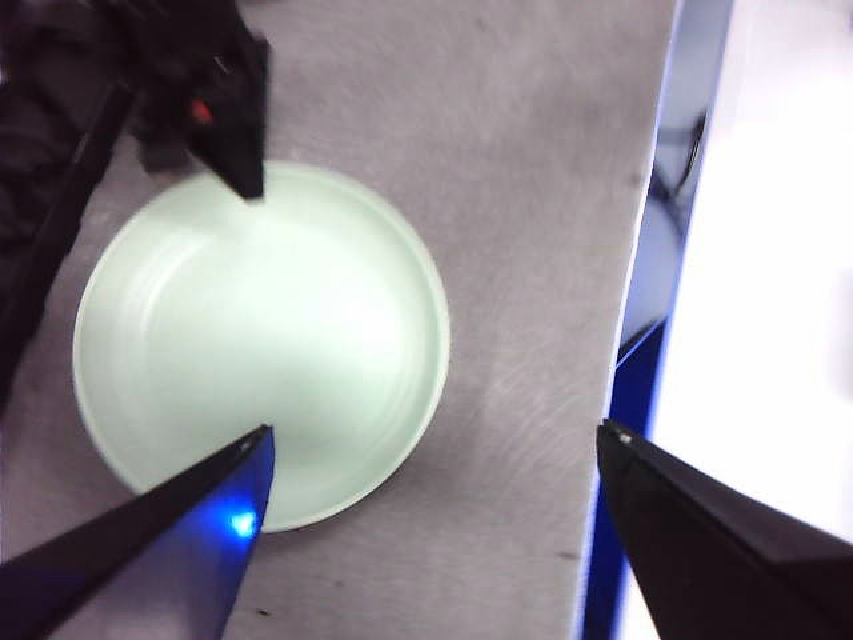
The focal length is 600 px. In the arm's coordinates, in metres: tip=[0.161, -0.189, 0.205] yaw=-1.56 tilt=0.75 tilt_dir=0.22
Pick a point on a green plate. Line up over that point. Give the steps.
Green plate: pixel (288, 312)
Spot straight below the gripper: (508, 509)
Offset right in the picture: about -0.125 m
Offset up in the picture: about 0.113 m
Picture right, in the arm's axes = (cos(yaw), sin(yaw)) = (cos(-1.56), sin(-1.56)) = (0.011, -1.000)
Picture up, in the arm's axes = (-sin(yaw), cos(yaw)) = (1.000, 0.011)
Move = offset right * picture right + offset up * picture up = -0.125 * (0.011, -1.000) + 0.113 * (1.000, 0.011) = (0.112, 0.126) m
Goal = tip + move = (0.161, -0.189) + (0.112, 0.126) = (0.273, -0.063) m
Length of the move = sqrt(0.112^2 + 0.126^2) = 0.169 m
Lined up before moving (within 0.02 m)? 0.169 >= 0.02, so no
